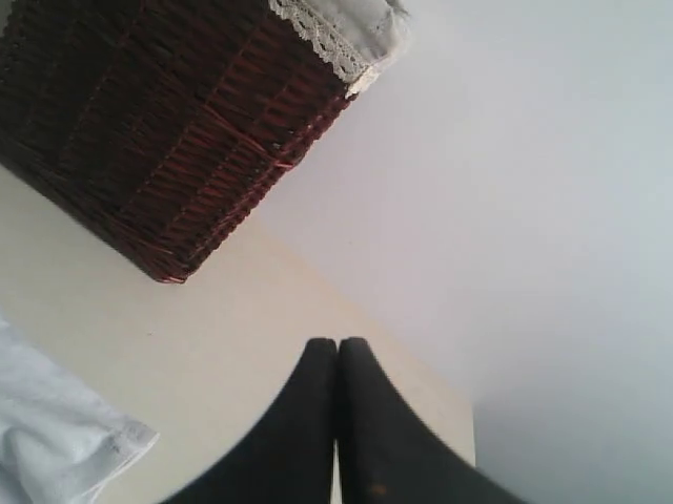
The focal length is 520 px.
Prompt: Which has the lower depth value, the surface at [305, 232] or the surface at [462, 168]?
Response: The surface at [462, 168].

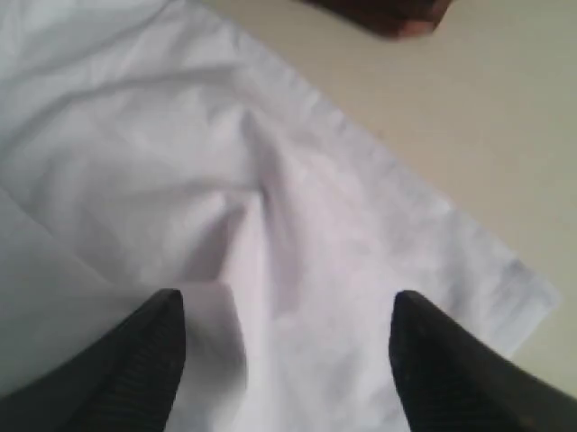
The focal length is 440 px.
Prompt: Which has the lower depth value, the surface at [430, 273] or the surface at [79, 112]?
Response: The surface at [430, 273].

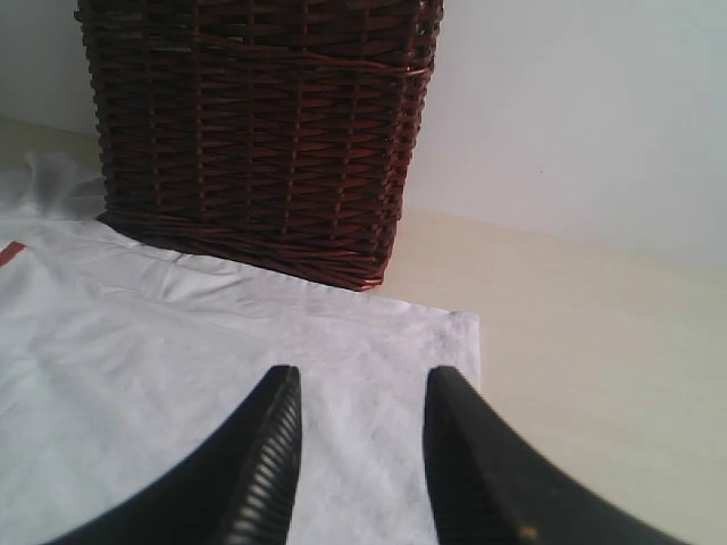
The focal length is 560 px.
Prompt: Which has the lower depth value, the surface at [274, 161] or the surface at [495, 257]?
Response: The surface at [274, 161].

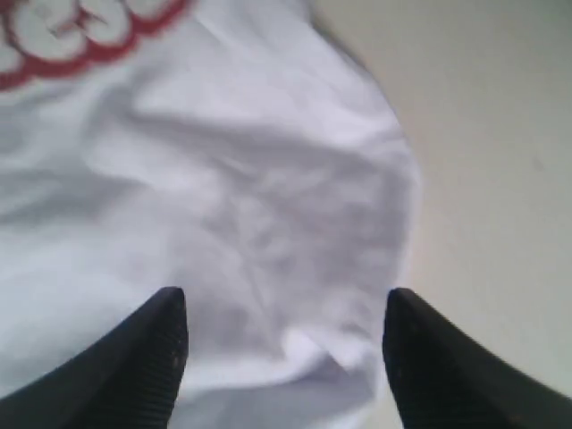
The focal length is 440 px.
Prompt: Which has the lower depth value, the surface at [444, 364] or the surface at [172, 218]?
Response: The surface at [444, 364].

